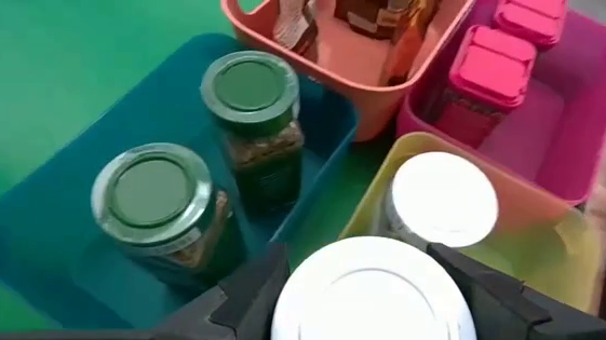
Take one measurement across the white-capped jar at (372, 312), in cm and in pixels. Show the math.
Real size: about 4.4 cm
Opposite edges: (274, 312), (469, 312)
Size in pixels = 469 - 274 = 195 px
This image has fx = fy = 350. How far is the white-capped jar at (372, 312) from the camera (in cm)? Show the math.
Distance from the camera = focal length * real size / size in pixels = 350 * 4.4 / 195 = 7.9 cm
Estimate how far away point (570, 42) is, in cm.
30.1
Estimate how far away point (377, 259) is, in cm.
8.8
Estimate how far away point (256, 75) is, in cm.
17.4
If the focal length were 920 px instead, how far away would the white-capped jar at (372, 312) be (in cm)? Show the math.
Distance from the camera = focal length * real size / size in pixels = 920 * 4.4 / 195 = 20.8 cm
